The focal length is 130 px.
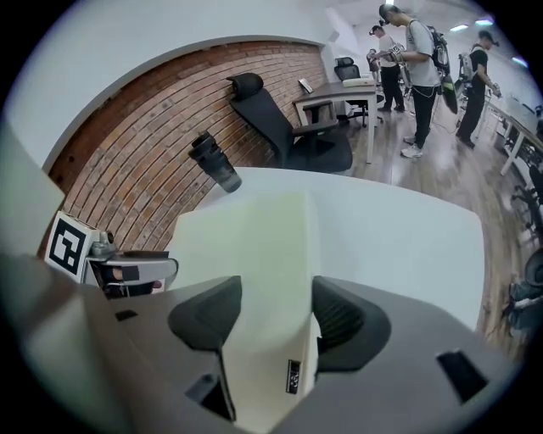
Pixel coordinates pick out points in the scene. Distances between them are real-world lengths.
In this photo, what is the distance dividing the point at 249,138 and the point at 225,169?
706 mm

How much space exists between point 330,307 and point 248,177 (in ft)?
1.432

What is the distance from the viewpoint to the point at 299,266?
0.340 feet

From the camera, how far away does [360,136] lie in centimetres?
149.1

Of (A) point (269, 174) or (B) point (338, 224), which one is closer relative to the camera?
(B) point (338, 224)

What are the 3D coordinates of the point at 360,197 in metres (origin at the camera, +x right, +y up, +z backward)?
(0.179, 0.038, -0.234)

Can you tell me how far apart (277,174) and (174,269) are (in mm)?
348

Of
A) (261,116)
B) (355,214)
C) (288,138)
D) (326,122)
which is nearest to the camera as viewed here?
(355,214)

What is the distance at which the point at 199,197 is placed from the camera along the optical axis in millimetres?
767

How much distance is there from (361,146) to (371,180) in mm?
668

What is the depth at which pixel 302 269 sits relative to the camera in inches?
4.03

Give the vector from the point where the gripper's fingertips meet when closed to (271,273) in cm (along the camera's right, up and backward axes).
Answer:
(0.6, 0.2, -0.1)

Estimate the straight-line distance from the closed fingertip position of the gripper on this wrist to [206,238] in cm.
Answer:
8.6

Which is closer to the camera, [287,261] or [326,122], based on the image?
[287,261]

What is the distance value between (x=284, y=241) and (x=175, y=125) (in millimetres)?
867

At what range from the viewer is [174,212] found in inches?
26.19

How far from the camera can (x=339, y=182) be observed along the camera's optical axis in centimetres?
27.4

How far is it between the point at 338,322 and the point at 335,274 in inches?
5.22

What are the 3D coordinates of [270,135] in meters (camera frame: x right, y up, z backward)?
(-0.021, 0.532, -0.768)

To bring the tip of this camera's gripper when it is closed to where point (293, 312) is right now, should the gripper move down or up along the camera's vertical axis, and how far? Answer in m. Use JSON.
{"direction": "down", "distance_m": 0.029}

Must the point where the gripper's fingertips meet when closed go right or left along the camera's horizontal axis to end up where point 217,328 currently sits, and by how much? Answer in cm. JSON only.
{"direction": "left", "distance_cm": 3.2}

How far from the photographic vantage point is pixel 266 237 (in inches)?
4.69

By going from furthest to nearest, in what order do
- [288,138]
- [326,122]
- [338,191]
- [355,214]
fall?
[288,138], [326,122], [338,191], [355,214]

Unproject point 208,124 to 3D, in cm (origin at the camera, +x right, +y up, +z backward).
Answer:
(-40.7, 57.3, -65.3)

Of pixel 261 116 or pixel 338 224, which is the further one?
pixel 261 116

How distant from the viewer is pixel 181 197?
67.6 cm

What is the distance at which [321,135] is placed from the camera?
1.006 meters
